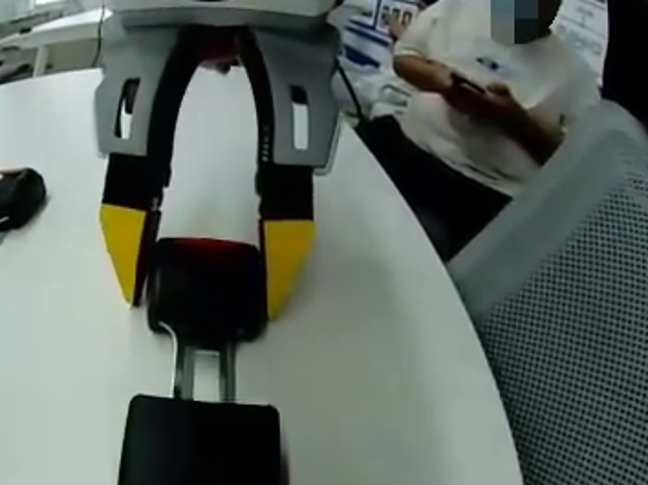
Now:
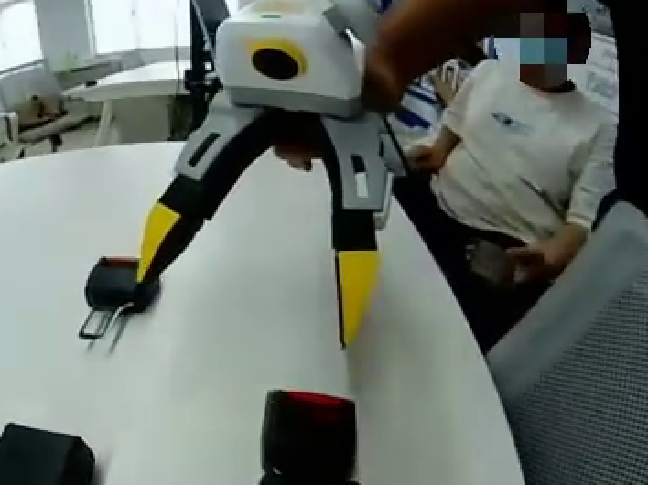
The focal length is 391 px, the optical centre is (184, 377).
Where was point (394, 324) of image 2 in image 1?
[329, 225]
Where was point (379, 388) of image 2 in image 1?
[309, 295]
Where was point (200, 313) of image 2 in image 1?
[86, 222]
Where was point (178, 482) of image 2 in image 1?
[37, 422]
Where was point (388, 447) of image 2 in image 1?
[323, 368]
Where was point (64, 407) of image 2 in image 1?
out of view
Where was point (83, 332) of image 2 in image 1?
out of view
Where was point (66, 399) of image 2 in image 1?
out of view
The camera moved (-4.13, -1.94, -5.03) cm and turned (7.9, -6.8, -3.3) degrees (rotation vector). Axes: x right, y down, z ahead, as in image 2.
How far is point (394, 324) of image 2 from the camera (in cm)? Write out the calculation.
Match in image 1: (329, 225)
Lens distortion: too large to triangulate
Depth by eye ≈ 27.8 cm
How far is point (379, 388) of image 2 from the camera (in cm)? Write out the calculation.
Match in image 1: (309, 295)
Lens distortion: too large to triangulate
Depth by eye ≈ 23.9 cm
